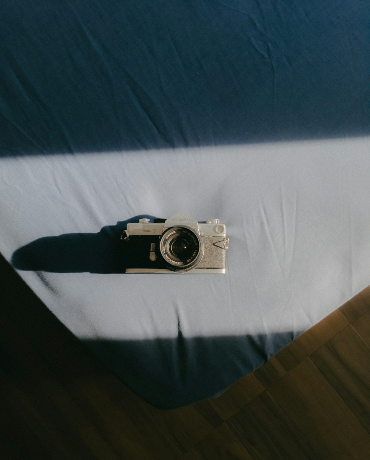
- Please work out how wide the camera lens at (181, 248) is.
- 64 mm
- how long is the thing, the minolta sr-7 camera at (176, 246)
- 145 mm
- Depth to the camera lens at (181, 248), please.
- 617 mm
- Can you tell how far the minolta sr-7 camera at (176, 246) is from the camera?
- 618 mm
